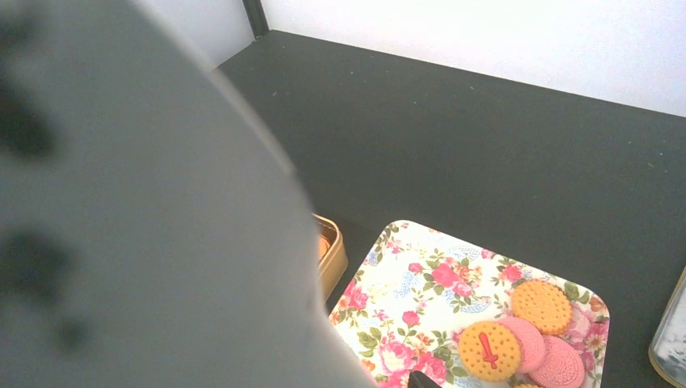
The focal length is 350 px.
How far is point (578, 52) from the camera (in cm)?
47.7
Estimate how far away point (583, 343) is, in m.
0.29
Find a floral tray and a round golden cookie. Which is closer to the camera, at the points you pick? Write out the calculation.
Floral tray: pixel (432, 284), depth ≈ 34.6 cm
Round golden cookie: pixel (489, 351), depth ≈ 28.7 cm
Compare the depths: 28.7 < 34.6
Closer: round golden cookie
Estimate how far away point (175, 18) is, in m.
0.69
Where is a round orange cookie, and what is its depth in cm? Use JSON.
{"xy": [541, 306], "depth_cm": 30.6}
